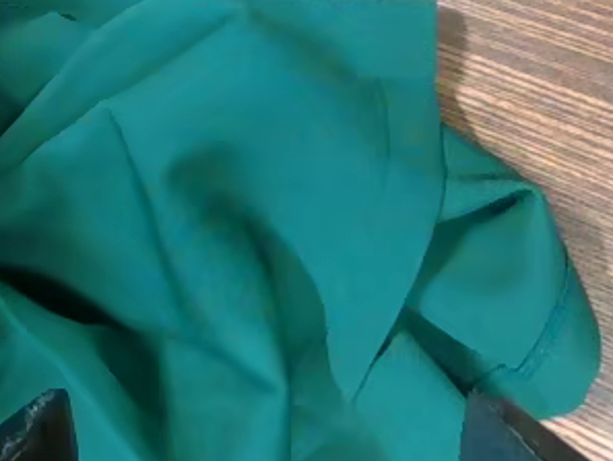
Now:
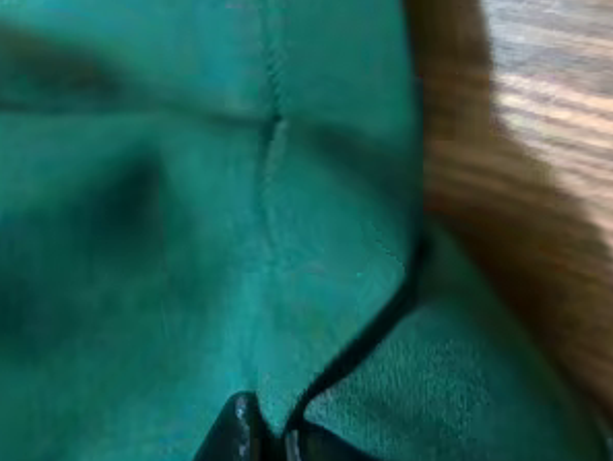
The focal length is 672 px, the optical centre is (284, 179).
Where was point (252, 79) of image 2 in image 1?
[379, 43]
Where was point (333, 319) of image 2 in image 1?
[417, 140]
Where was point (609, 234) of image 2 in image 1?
[520, 125]
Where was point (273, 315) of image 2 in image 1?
[388, 139]
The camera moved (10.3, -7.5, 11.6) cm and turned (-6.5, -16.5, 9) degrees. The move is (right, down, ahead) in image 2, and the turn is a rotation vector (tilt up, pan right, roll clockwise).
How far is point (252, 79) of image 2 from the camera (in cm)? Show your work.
Same point in image 1: (379, 43)
Lens distortion: small
Without the rotation = (379, 43) rotated by (6.5, 16.5, -9) degrees = (564, -86)
Shift in x = 564 - 252 = 312 px
Pixels from centre = 564 - 284 = 280 px
Depth = (focal length · move right - pixels from centre · move ahead) / shift = (672 · 10.3 - 280 · 11.6) / 312 = (6921.6 - 3248) / 312 = 3673.6 / 312 = 11.8 cm
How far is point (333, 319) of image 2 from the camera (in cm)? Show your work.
Same point in image 1: (417, 140)
Lens distortion: small
Without the rotation = (417, 140) rotated by (6.5, 16.5, -9) degrees = (625, 15)
Shift in y = 15 - 319 = -304 px
Pixels from centre = 15 - 179 = -164 px
Depth = (focal length · move down - pixels from centre · move ahead) / shift = (672 · (-7.5) - (-164) · 11.6) / (-304) = (-5040 - (-1902.4)) / (-304) = -3137.6 / (-304) = 10.3 cm
